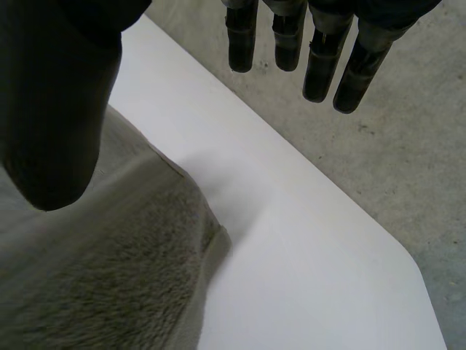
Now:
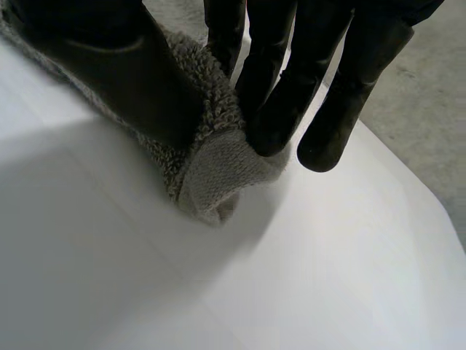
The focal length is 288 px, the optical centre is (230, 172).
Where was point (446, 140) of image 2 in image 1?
[413, 195]
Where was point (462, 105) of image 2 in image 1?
[425, 161]
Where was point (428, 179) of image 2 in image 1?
[398, 233]
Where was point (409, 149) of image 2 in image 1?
[377, 204]
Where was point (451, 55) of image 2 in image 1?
[409, 113]
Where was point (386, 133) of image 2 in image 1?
[353, 188]
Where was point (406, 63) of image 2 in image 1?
[366, 120]
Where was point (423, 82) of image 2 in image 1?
[385, 138]
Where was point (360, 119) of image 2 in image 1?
[325, 175]
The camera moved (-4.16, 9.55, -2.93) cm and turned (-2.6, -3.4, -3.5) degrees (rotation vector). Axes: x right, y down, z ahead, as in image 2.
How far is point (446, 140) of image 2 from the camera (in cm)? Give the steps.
Same point in image 1: (413, 195)
Lens distortion: small
Corrected for the turn = (413, 195) rotated by (2.6, 3.4, 3.5) degrees = (436, 195)
Shift in y = 195 - 140 = 55 px
Pixels from centre = 195 - 172 = 23 px
Depth = (focal length × move down - pixels from centre × move ahead) / shift = (288 × 9.55 - 23 × (-2.93)) / 55 = (2750.4 - (-67.39)) / 55 = 2817.79 / 55 = 51.2 cm
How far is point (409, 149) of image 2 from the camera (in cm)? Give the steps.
Same point in image 1: (377, 204)
Lens distortion: small
Corrected for the turn = (377, 204) rotated by (2.6, 3.4, 3.5) degrees = (397, 201)
Shift in y = 201 - 149 = 52 px
Pixels from centre = 201 - 172 = 29 px
Depth = (focal length × move down - pixels from centre × move ahead) / shift = (288 × 9.55 - 29 × (-2.93)) / 52 = (2750.4 - (-84.97)) / 52 = 2835.37 / 52 = 54.5 cm
